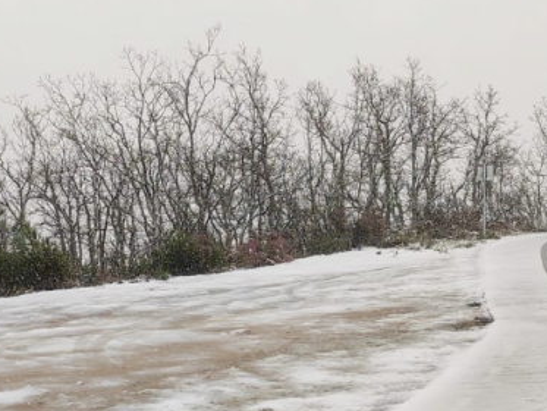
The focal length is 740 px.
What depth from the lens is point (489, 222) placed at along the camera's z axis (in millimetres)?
38865

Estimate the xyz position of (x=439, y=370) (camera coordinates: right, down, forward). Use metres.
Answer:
(1.21, 1.30, 6.32)

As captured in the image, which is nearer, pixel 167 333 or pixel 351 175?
pixel 167 333

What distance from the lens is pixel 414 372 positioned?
6.31 metres

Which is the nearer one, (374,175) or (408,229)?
(408,229)

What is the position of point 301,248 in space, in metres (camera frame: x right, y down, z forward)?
(0.89, 1.75, 30.91)

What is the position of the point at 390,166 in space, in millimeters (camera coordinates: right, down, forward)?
(6898, -2426, 51022)

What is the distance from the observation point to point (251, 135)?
4336 cm

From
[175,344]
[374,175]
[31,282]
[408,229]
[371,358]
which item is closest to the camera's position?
[371,358]

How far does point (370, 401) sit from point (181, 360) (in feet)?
8.05

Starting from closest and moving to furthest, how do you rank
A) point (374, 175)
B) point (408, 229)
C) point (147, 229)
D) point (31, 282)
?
1. point (31, 282)
2. point (408, 229)
3. point (147, 229)
4. point (374, 175)

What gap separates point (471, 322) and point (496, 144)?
169 feet

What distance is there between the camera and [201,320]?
10.6 m

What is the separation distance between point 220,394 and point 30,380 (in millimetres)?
1870

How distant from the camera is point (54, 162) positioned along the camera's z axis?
44.3m

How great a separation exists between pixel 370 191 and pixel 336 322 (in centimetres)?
4108

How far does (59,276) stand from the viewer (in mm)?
17443

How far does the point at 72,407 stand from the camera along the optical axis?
527 centimetres

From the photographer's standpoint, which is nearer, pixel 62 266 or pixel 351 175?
pixel 62 266

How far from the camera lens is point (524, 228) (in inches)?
1823

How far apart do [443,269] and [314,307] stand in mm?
5802

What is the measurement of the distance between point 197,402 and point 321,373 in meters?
1.35

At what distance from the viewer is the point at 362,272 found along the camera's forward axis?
1681cm
